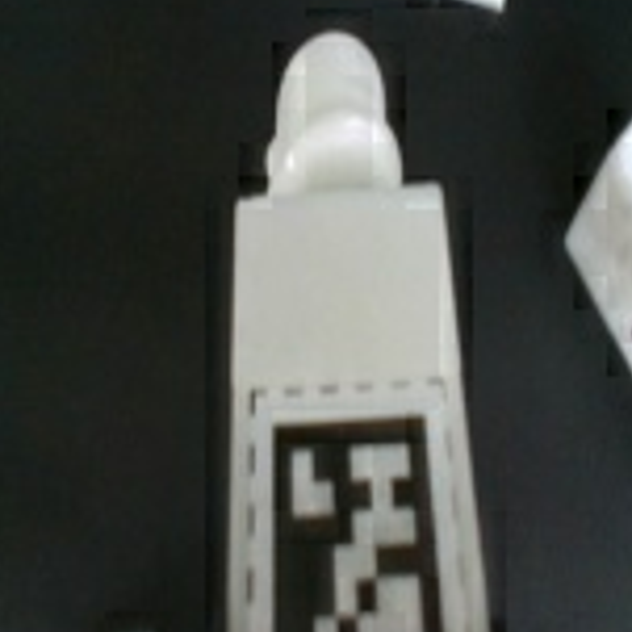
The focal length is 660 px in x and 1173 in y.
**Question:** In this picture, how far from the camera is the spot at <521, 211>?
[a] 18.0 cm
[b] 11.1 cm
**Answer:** [a] 18.0 cm

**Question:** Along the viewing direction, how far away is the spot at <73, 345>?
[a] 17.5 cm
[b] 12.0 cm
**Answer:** [a] 17.5 cm

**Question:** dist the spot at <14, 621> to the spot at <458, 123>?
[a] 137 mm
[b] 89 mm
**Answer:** [a] 137 mm

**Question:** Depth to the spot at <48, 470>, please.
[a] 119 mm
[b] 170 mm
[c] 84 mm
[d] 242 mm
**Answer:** [b] 170 mm

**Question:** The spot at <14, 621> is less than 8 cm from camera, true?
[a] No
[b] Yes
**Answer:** [a] No

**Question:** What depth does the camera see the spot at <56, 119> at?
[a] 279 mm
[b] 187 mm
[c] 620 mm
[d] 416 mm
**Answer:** [b] 187 mm

